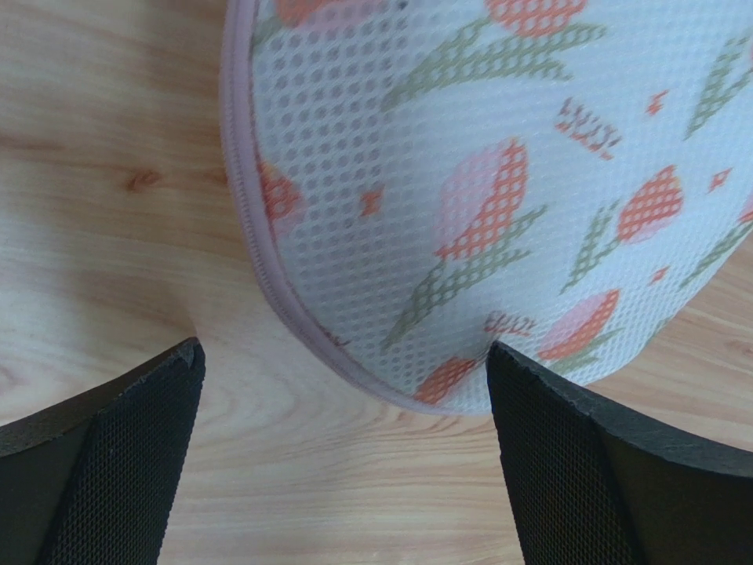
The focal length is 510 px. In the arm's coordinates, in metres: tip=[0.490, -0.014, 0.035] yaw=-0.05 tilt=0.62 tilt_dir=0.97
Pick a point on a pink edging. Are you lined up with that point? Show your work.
Pink edging: pixel (235, 56)
Where the gripper would land if it went straight down: (343, 352)
Offset right in the image: about -0.030 m
Offset up in the image: about 0.077 m
Image right, in the arm's axes = (cos(yaw), sin(yaw)) = (cos(-0.05), sin(-0.05)) = (0.999, -0.050)
Image up, in the arm's axes = (-sin(yaw), cos(yaw)) = (0.050, 0.999)
Move = offset right * image right + offset up * image up = -0.030 * (0.999, -0.050) + 0.077 * (0.050, 0.999) = (-0.026, 0.078) m
Target = tip + move = (0.490, -0.014) + (-0.026, 0.078) = (0.464, 0.064) m
Length of the move = sqrt((-0.026)^2 + 0.078^2) = 0.082 m
Lined up (within 0.02 m)? 0.082 >= 0.02, so no
